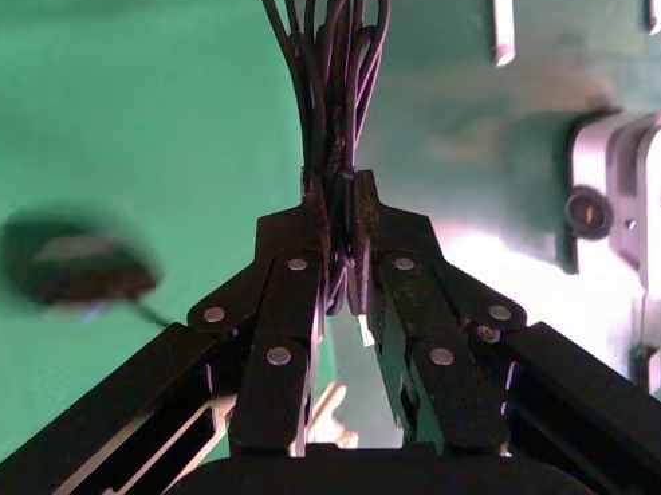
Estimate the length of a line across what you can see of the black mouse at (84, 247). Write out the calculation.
Physical size ≈ 6.4 cm
Edge pixels: (76, 308), (90, 214)
Apparent size = √((90 - 76)² + (308 - 214)²) = 95 px
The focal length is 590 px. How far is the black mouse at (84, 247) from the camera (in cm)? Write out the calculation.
Depth = focal length · physical size / apparent size = 590 · 6.4 / 95 = 39.7 cm
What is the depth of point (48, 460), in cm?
7.2
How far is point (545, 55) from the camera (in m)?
0.637
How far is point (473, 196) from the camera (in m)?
0.602
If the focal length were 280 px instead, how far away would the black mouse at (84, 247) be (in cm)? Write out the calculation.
Depth = focal length · physical size / apparent size = 280 · 6.4 / 95 = 18.9 cm
